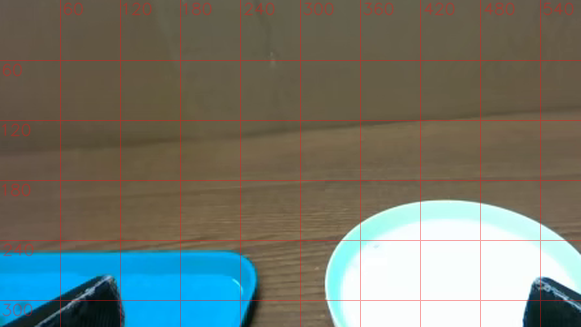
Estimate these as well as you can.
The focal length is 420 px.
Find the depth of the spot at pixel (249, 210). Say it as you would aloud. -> forty-eight centimetres
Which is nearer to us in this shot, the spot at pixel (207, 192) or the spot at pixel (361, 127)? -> the spot at pixel (207, 192)
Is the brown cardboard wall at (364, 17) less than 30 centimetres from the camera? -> no
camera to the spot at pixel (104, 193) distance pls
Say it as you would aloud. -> fifty-nine centimetres
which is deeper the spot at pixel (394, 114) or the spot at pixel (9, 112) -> the spot at pixel (9, 112)
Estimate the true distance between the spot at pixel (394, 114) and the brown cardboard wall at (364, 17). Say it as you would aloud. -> fourteen centimetres
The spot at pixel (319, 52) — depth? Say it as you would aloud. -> fifty-seven centimetres
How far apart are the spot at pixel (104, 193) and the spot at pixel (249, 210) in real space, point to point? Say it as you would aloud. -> twenty-three centimetres
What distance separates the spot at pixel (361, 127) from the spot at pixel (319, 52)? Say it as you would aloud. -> thirteen centimetres
